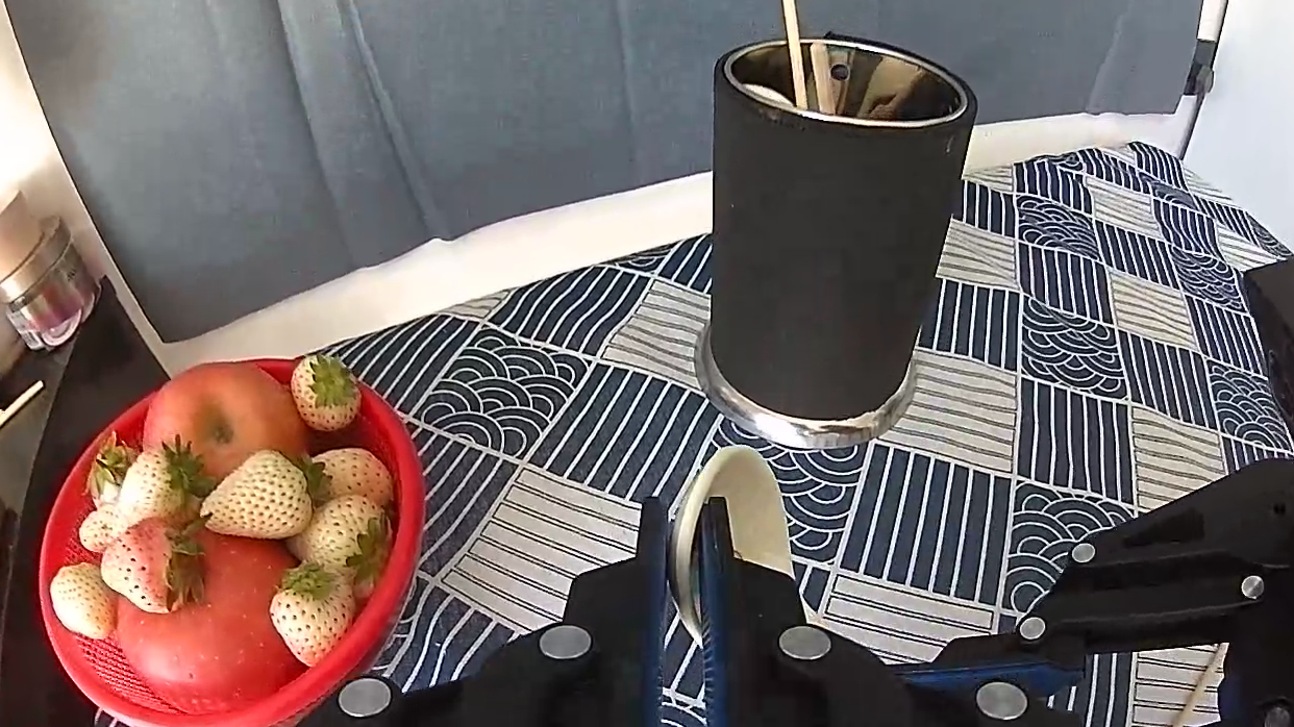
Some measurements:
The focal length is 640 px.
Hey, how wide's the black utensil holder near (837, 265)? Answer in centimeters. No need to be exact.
Something like 10cm.
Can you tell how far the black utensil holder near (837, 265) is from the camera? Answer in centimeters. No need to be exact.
About 24cm from the camera.
